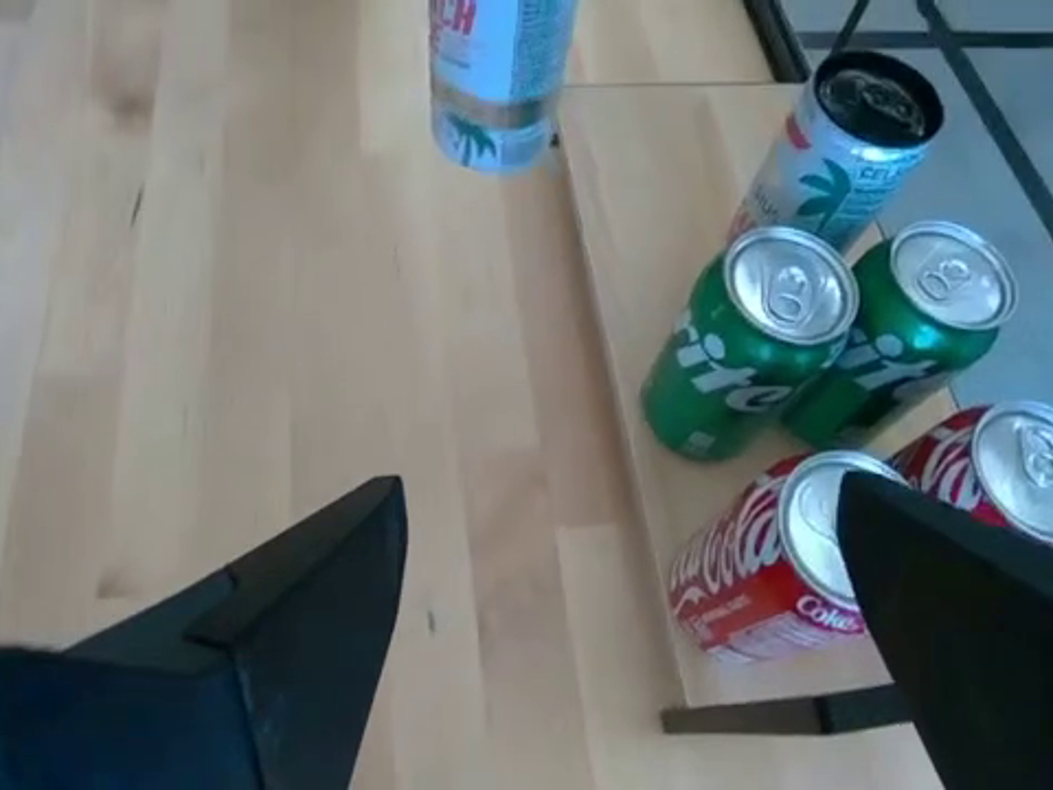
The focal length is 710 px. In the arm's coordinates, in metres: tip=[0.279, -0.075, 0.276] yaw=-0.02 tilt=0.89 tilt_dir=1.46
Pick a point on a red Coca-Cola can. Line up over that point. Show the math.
Red Coca-Cola can: at (760, 591)
Going straight down, the gripper lands at: (503, 713)
Error right in the image ~ 0.080 m
Error up in the image ~ 0.026 m
Image right, in the arm's axes = (cos(yaw), sin(yaw)) = (cos(-0.02), sin(-0.02)) = (1.000, -0.020)
Image up, in the arm's axes = (-sin(yaw), cos(yaw)) = (0.020, 1.000)
Move = error right * image right + error up * image up = 0.080 * (1.000, -0.020) + 0.026 * (0.020, 1.000) = (0.081, 0.024) m
Goal = tip + move = (0.279, -0.075) + (0.081, 0.024) = (0.360, -0.051) m
Distance to move = sqrt(0.081**2 + 0.024**2) = 0.084 m
Lined up to begin with (within 0.02 m)? 0.084 >= 0.02, so no
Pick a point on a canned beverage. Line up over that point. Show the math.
Canned beverage: at (863, 123)
Going straight down, the gripper lands at: (503, 713)
Error right in the image ~ 0.124 m
Error up in the image ~ 0.197 m
Image right, in the arm's axes = (cos(yaw), sin(yaw)) = (cos(-0.02), sin(-0.02)) = (1.000, -0.020)
Image up, in the arm's axes = (-sin(yaw), cos(yaw)) = (0.020, 1.000)
Move = error right * image right + error up * image up = 0.124 * (1.000, -0.020) + 0.197 * (0.020, 1.000) = (0.128, 0.195) m
Goal = tip + move = (0.279, -0.075) + (0.128, 0.195) = (0.407, 0.120) m
Distance to move = sqrt(0.128**2 + 0.195**2) = 0.233 m
Lined up to begin with (within 0.02 m)? 0.233 >= 0.02, so no
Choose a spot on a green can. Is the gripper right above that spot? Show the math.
Green can: at (764, 319)
Going straight down, the gripper lands at: (503, 713)
Error right in the image ~ 0.086 m
Error up in the image ~ 0.123 m
Image right, in the arm's axes = (cos(yaw), sin(yaw)) = (cos(-0.02), sin(-0.02)) = (1.000, -0.020)
Image up, in the arm's axes = (-sin(yaw), cos(yaw)) = (0.020, 1.000)
Move = error right * image right + error up * image up = 0.086 * (1.000, -0.020) + 0.123 * (0.020, 1.000) = (0.088, 0.121) m
Goal = tip + move = (0.279, -0.075) + (0.088, 0.121) = (0.367, 0.046) m
Distance to move = sqrt(0.088**2 + 0.121**2) = 0.150 m
Lined up (within 0.02 m)? 0.150 >= 0.02, so no
